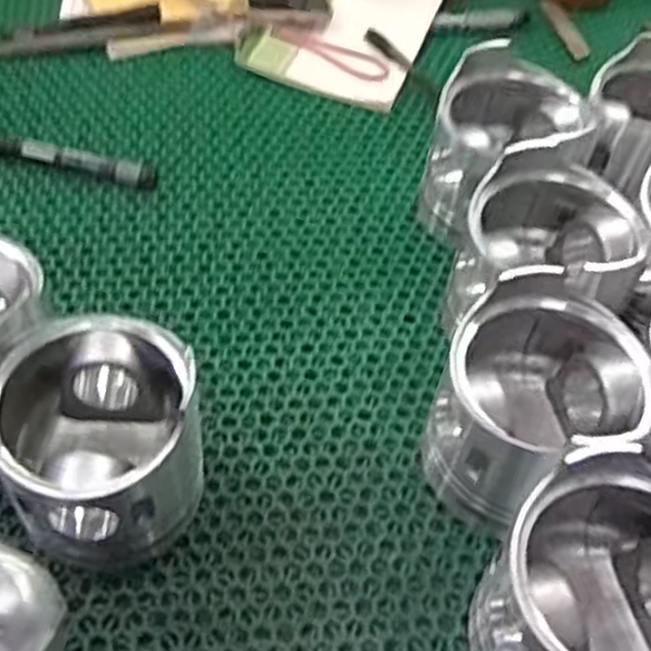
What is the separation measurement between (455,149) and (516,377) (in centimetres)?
16.8

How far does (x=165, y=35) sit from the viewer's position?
0.706 metres

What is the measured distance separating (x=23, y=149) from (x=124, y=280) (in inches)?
5.68

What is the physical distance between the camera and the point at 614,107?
1.860 feet

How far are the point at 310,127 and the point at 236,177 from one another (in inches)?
3.39

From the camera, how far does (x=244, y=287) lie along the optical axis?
553mm

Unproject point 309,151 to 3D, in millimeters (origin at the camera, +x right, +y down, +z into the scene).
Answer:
(-14, -139, 646)

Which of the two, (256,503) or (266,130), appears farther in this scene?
(266,130)

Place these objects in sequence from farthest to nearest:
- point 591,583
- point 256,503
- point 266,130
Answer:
point 266,130 → point 256,503 → point 591,583

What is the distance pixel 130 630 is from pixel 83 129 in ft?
1.310

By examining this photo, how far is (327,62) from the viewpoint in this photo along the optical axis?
0.700m

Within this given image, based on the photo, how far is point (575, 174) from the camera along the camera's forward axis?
19.24 inches

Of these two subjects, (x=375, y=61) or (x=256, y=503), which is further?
(x=375, y=61)

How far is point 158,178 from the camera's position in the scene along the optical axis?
1.984 ft

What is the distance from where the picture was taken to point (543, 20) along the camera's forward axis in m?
0.770

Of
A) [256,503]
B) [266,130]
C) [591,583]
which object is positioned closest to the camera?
[591,583]

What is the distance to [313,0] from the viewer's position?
2.394 feet

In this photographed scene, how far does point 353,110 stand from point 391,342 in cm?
24.0

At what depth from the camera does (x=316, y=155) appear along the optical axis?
0.643 meters

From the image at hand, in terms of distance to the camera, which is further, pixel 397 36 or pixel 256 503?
pixel 397 36

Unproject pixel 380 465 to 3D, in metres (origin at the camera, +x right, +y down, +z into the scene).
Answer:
(0.031, 0.081, 0.479)

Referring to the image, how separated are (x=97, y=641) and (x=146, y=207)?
1.007ft

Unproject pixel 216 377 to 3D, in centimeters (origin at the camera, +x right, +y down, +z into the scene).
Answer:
(-6.9, 3.2, 50.6)
